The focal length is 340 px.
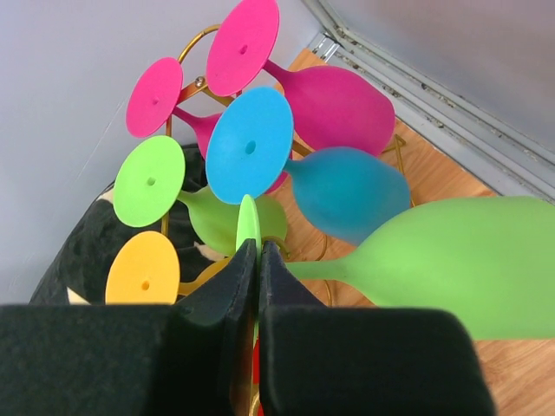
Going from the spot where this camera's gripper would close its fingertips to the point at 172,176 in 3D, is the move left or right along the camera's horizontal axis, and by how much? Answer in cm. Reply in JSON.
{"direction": "left", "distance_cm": 7.0}

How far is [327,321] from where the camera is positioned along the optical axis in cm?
3.3

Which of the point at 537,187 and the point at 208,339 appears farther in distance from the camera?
the point at 537,187

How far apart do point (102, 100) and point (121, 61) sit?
0.08 m

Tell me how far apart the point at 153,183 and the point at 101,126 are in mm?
424

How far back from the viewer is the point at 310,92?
0.30 meters

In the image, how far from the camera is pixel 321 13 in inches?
25.14

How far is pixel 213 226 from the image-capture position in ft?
1.08

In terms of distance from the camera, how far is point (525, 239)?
0.506ft

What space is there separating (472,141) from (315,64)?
1.074ft

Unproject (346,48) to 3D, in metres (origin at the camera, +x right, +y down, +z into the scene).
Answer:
(0.138, -0.306, 0.650)

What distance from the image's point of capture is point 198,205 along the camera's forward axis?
12.71 inches

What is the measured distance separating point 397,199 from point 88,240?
0.46 metres

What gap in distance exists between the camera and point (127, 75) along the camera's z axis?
1.876 feet

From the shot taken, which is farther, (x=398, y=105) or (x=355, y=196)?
(x=398, y=105)

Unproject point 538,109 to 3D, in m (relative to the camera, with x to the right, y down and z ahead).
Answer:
(0.283, -0.103, 0.359)

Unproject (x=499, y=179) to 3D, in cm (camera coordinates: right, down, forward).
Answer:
(28.6, -3.3, 42.4)

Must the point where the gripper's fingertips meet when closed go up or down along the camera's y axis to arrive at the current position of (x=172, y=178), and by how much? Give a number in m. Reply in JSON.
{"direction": "up", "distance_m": 0.040}

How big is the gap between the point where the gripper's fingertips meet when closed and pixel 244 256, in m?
0.03

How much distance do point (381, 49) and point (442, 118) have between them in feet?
0.63

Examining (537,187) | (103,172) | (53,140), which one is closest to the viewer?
(537,187)

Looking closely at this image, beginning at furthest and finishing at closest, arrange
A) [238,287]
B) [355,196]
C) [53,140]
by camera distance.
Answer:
[53,140] → [355,196] → [238,287]

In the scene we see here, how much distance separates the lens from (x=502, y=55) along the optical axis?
0.32 metres

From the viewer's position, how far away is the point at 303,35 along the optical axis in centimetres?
67.0

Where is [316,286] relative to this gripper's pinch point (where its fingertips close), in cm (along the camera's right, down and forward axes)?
(7.3, 10.9, 38.9)

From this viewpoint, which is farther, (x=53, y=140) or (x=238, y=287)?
(x=53, y=140)

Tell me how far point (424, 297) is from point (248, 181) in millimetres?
113
